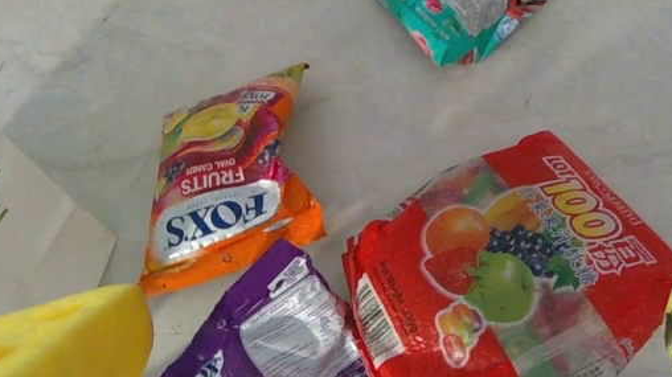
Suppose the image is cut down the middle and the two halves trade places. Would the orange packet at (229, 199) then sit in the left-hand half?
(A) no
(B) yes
(A) no
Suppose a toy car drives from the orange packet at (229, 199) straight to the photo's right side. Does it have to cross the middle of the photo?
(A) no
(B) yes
(B) yes
